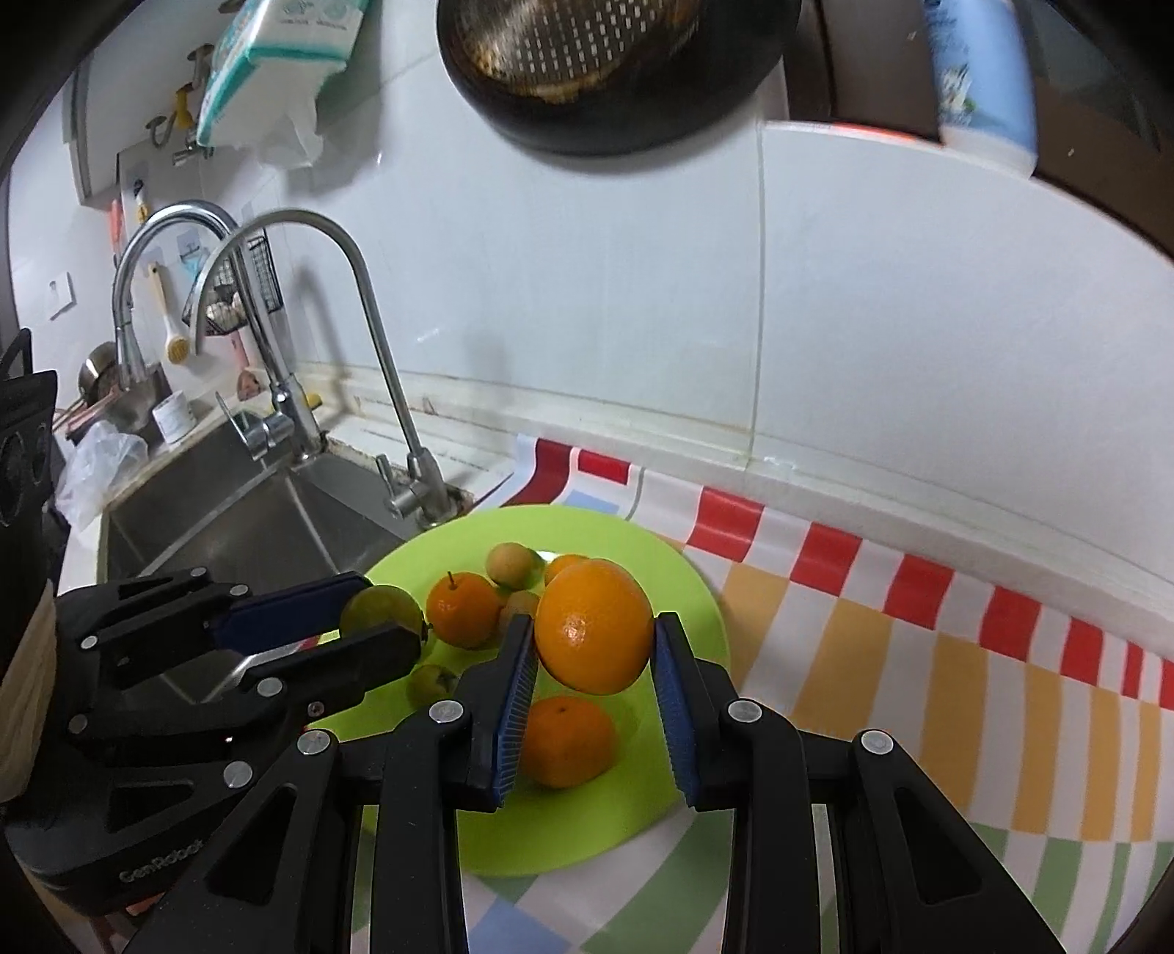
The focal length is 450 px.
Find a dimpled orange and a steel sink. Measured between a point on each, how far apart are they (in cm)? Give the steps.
Dimpled orange: at (594, 624), depth ≈ 10.7 cm
Steel sink: at (243, 529), depth ≈ 38.8 cm
Offset in the image plane ≈ 38.6 cm
Depth offset = 38.8 − 10.7 = 28.1 cm
Distance = √(offset in the image plane² + depth offset²) = √(38.6² + 28.1²) = 47.7 cm
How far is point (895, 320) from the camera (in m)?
0.178
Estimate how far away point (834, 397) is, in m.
0.223
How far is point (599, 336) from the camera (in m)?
0.288
